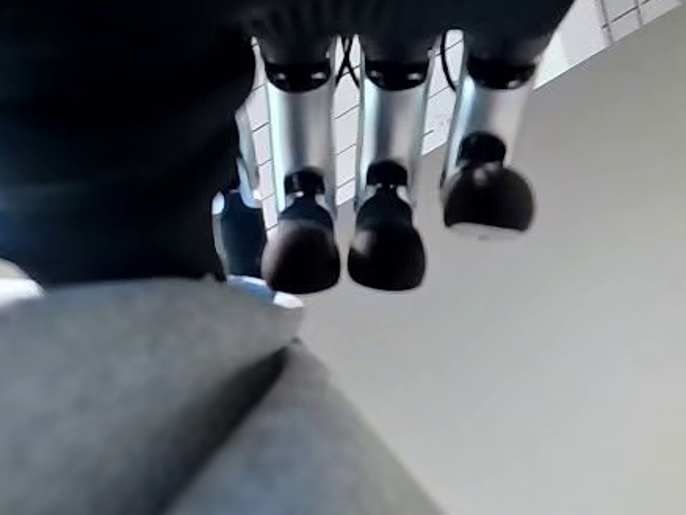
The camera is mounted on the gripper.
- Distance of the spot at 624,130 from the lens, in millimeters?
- Roughly 719 mm.
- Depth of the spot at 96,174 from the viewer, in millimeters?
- Estimated at 63 mm.
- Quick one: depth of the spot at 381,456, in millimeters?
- Around 78 mm.
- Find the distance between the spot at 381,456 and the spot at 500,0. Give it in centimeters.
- Approximately 7.3 cm.
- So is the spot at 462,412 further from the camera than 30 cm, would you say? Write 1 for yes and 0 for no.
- 1
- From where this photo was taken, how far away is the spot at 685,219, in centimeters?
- Somewhere near 60.2 cm.
